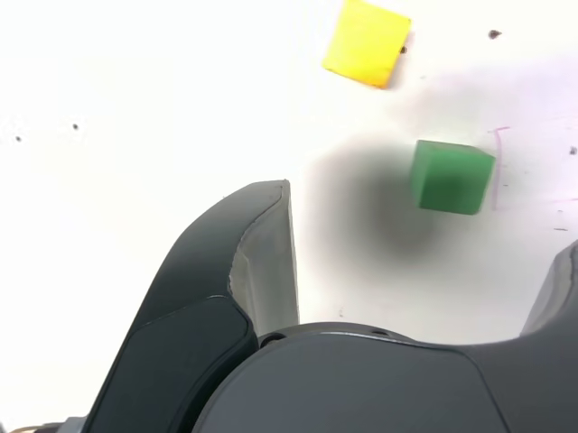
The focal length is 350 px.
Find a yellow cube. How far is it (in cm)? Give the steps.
Position in the image: (366, 42)
Edges: (334, 31), (398, 55)
Size in the image = √((398 − 334)² + (55 − 31)²) = 68 px
Physical size ≈ 4.0 cm
Distance from the camera = focal length × physical size ÷ size in the image = 350 × 4.0 ÷ 68 = 20.6 cm
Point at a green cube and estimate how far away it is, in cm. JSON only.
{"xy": [452, 177], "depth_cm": 22.6}
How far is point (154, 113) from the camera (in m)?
0.276
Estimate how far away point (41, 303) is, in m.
0.366
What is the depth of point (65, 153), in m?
0.300
